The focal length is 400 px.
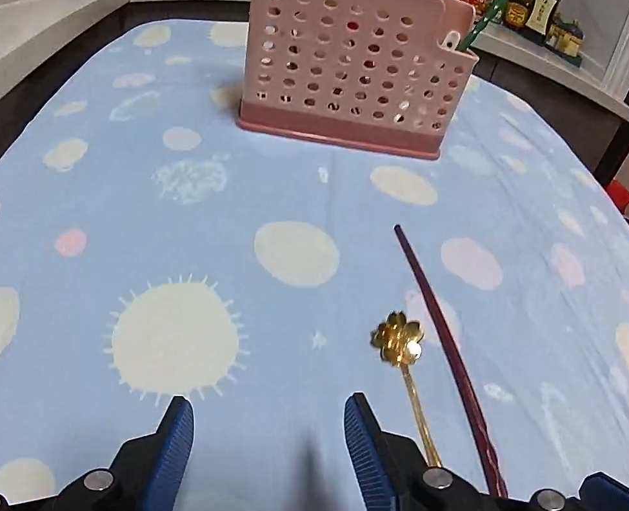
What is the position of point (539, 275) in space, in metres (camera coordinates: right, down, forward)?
(0.170, 0.011, 0.265)

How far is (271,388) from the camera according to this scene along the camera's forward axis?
0.547ft

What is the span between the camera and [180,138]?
0.283 m

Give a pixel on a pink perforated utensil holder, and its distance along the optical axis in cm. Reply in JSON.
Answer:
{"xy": [353, 62], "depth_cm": 27.4}

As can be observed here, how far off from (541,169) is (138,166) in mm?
417

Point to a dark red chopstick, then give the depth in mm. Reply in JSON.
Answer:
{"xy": [450, 352], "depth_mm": 200}

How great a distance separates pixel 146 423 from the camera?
0.467ft

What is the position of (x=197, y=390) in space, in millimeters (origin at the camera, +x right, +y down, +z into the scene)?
(-50, 57, 158)

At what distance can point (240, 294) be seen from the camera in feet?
0.648

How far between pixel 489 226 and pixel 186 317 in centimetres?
23.3

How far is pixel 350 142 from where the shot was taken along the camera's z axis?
32.2 centimetres

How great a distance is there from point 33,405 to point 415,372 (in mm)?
182

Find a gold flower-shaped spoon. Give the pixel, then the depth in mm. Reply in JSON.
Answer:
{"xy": [404, 365], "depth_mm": 190}

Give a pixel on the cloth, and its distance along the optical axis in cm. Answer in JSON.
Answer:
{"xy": [137, 215], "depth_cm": 21.9}

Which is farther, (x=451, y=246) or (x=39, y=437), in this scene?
(x=451, y=246)

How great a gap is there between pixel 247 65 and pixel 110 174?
132mm

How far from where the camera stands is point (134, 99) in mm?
315

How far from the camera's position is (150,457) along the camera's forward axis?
0.080m

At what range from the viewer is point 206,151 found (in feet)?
0.913

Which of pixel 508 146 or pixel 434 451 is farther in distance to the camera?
pixel 508 146

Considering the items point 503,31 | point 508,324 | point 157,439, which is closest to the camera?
point 157,439
